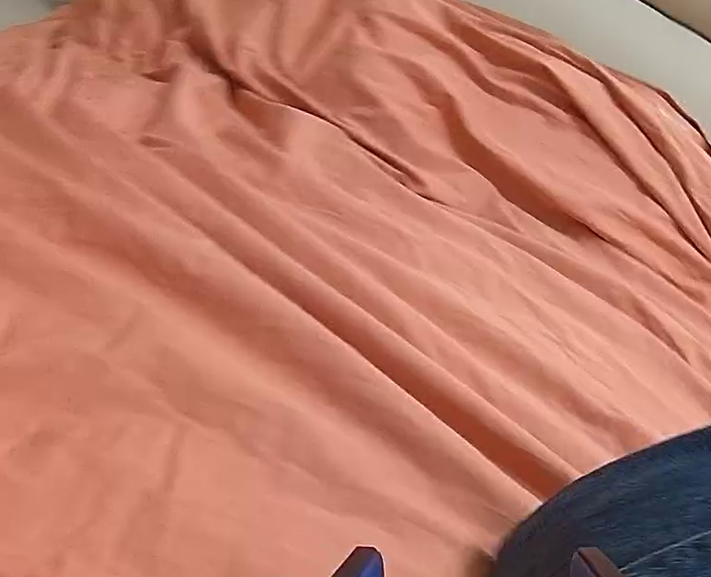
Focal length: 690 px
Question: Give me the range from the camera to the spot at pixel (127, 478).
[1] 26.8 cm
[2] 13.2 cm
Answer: [1]

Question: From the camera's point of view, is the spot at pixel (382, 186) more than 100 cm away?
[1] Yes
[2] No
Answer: [2]

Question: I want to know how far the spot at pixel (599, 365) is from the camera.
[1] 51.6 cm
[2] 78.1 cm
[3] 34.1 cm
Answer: [1]

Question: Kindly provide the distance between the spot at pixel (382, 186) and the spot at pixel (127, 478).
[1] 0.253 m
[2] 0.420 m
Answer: [2]

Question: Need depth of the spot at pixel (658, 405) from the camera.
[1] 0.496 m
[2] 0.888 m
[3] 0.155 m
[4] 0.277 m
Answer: [1]

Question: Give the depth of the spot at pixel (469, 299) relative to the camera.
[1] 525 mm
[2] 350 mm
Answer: [1]

